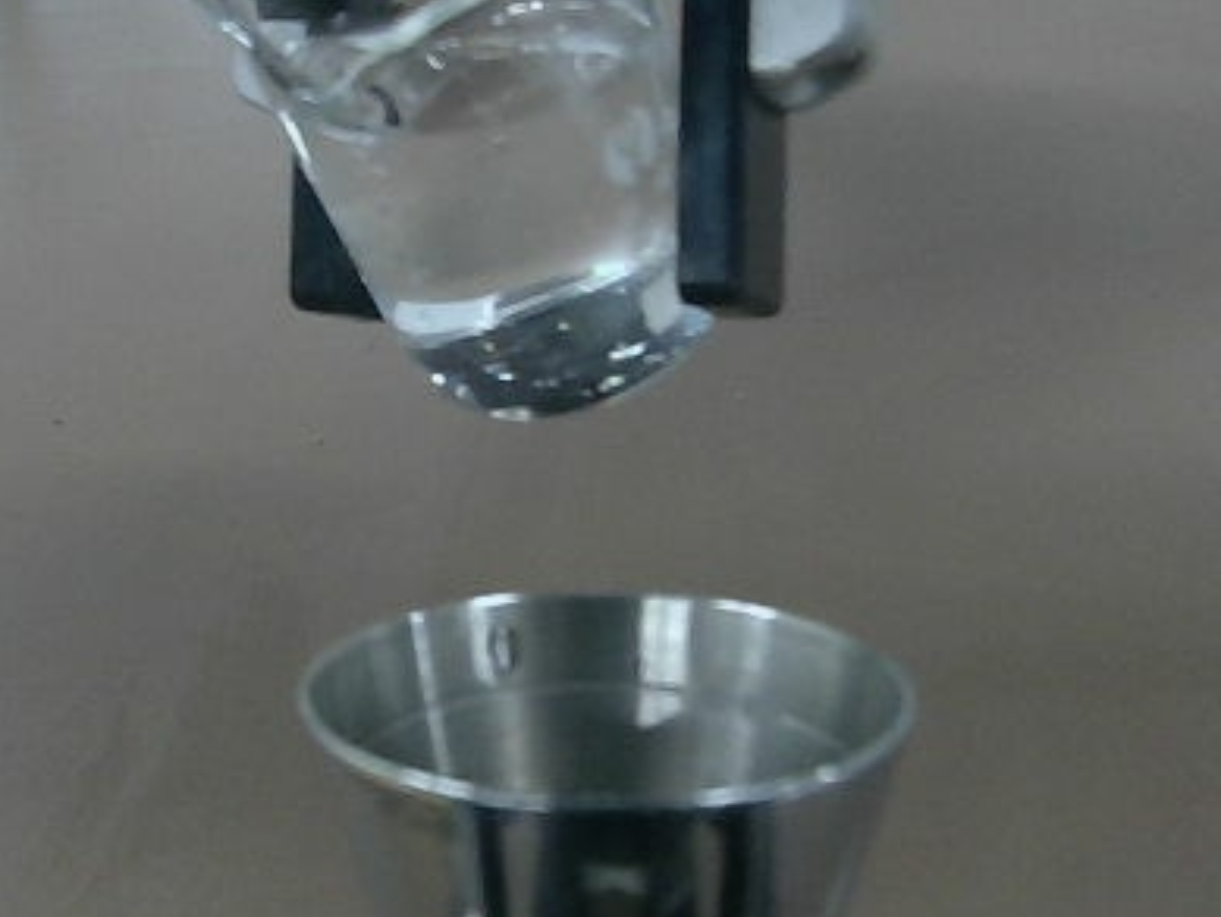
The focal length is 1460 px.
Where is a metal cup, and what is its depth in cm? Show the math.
Position in the image: (657, 846)
Edge pixels: (365, 874), (855, 874)
Size in pixels = 855 − 365 = 490 px
Real size ≈ 4.3 cm
Depth = focal length × real size / size in pixels = 1460 × 4.3 / 490 = 12.8 cm
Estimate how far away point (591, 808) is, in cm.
11.9
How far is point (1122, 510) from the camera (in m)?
0.429
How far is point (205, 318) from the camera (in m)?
0.569
